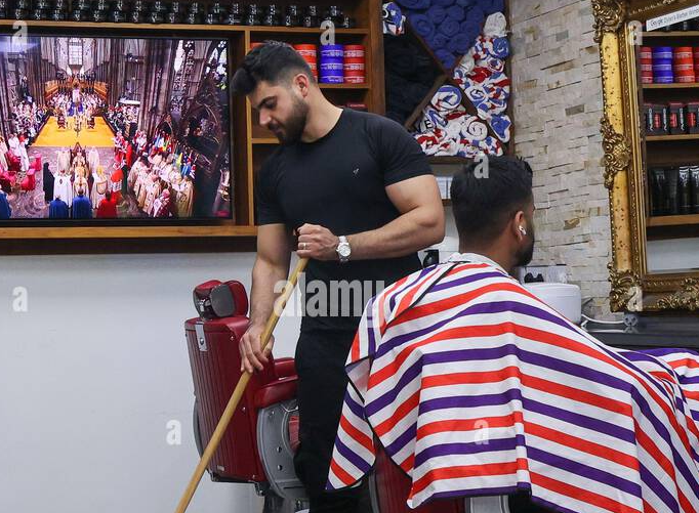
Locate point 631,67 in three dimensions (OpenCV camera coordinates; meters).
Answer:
(1.02, -0.68, 4.95)

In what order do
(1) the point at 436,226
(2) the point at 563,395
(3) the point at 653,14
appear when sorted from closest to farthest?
(2) the point at 563,395
(1) the point at 436,226
(3) the point at 653,14

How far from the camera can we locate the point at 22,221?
5065 millimetres

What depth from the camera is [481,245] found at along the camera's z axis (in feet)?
8.93

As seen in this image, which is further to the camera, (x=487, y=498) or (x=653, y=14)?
(x=653, y=14)

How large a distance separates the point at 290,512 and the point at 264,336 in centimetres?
112

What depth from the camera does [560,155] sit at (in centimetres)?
540

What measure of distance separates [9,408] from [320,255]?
2.18 m

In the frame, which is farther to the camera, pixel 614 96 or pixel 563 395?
pixel 614 96

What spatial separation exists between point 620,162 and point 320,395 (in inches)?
76.3

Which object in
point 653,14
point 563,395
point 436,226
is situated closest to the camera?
point 563,395

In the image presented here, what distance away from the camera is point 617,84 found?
5.00 m

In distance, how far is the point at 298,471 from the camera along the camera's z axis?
3595 millimetres

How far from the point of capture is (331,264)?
3.56 meters

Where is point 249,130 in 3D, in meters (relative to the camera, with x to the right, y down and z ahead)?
(-0.39, -0.49, 5.36)

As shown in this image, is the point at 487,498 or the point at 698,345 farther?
the point at 698,345

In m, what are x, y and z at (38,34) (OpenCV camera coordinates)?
(-1.18, -0.84, 5.17)

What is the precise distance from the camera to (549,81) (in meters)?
5.47

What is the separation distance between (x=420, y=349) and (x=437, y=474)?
0.83 feet

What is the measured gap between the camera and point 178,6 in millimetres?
5350

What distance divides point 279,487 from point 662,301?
1.72 m

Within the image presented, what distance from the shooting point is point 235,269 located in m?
5.48

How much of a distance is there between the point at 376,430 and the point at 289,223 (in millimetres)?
1239
